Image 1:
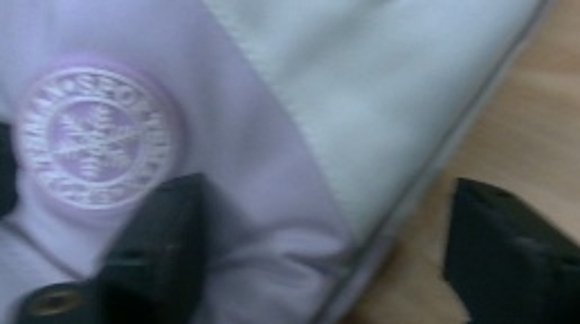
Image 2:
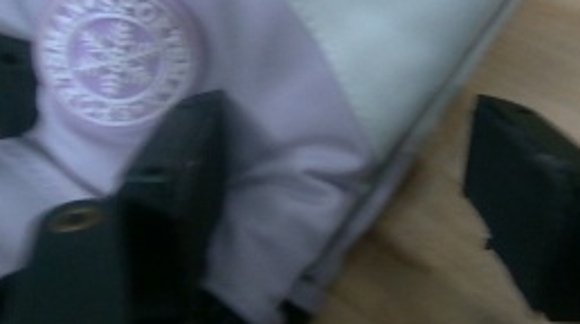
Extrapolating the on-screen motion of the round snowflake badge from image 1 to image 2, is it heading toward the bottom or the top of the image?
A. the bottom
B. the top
B.
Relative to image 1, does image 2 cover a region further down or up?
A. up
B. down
B.
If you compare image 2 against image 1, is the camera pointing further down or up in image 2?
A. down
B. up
A.
